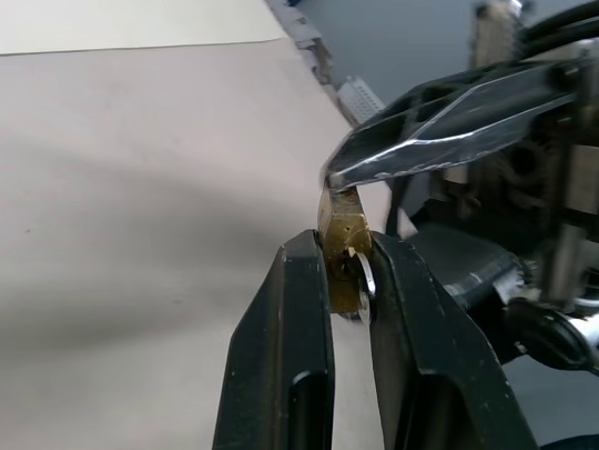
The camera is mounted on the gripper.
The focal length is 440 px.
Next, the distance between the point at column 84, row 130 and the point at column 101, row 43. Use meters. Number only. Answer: 0.081
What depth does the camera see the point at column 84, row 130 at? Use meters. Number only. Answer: 0.237
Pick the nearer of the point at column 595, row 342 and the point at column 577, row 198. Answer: point at column 577, row 198
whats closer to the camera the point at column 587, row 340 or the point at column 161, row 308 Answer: point at column 161, row 308
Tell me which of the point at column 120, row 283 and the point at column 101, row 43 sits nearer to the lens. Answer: point at column 120, row 283
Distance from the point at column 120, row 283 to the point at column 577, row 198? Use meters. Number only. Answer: 0.187
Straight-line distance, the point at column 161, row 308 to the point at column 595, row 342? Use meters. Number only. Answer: 0.261
